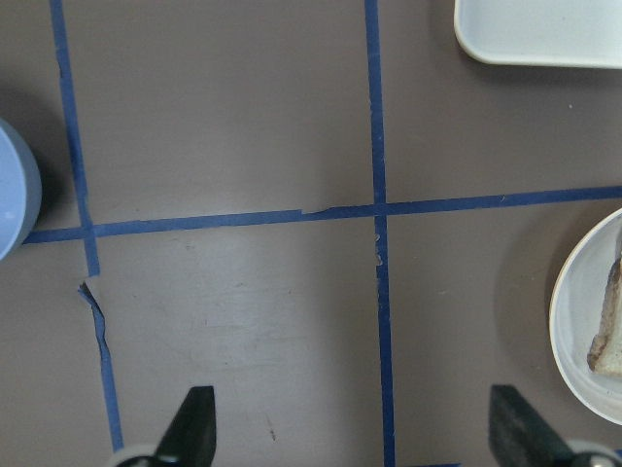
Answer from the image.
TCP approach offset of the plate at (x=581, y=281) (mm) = 215
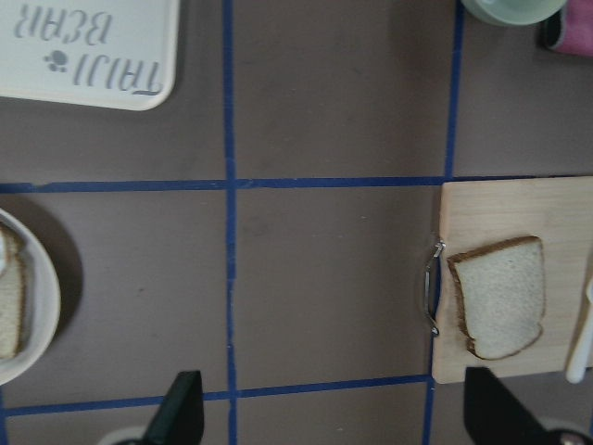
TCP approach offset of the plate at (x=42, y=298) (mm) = 267
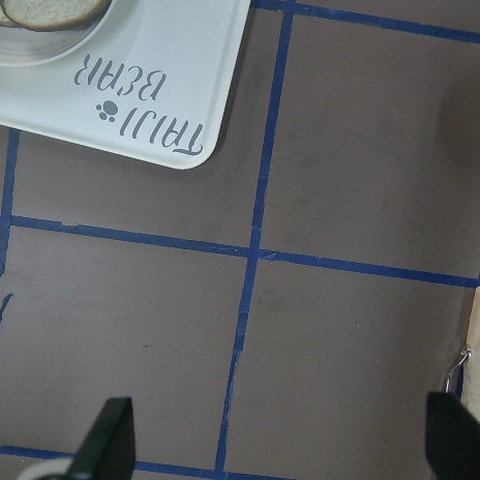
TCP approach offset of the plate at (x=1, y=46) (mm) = 315
